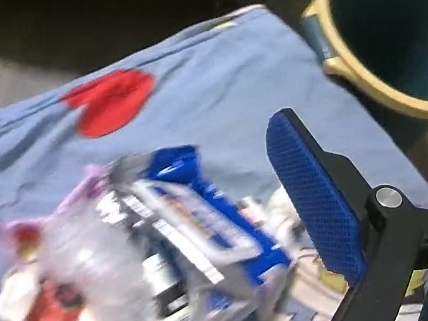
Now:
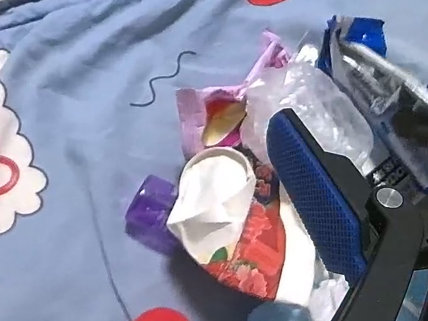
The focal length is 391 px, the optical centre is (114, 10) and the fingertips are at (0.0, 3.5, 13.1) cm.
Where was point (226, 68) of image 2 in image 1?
[58, 194]
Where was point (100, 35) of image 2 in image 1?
out of view
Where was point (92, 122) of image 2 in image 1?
out of view
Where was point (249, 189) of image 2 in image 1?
[29, 297]
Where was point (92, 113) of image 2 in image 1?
out of view
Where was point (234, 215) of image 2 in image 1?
[15, 315]
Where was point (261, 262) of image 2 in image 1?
out of view
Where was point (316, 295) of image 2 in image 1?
out of view
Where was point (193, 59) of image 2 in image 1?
[32, 189]
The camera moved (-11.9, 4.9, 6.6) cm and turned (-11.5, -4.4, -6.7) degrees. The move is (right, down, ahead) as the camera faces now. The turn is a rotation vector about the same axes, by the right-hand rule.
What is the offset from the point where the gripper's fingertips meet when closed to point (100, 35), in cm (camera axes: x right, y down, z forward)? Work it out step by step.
Match in image 1: out of view, so can't triangulate
Depth by eye ≈ 28.1 cm
Right of the camera = (x - centre x) × depth / focal length = (100 - 114) × 28.1 / 391 = -1.0 cm
Down from the camera = (y - centre y) × depth / focal length = (35 - 10) × 28.1 / 391 = 1.8 cm
From the fingertips = (right, down, depth) - fingertips = (-1.0, 1.8, 28.1) - (0.0, 3.5, 13.1) = (-1.0, -1.7, 15.0) cm
Between the fingers? no
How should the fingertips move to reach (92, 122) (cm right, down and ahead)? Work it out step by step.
Match in image 1: out of view, so can't triangulate
Depth by eye ≈ 25.1 cm
Right of the camera ≈ -1.5 cm
Down from the camera ≈ 7.5 cm
From the fingertips = (right, down, depth) - fingertips = (-1.5, 7.5, 25.1) - (0.0, 3.5, 13.1) = (-1.5, 4.0, 12.0) cm
Between the fingers? no
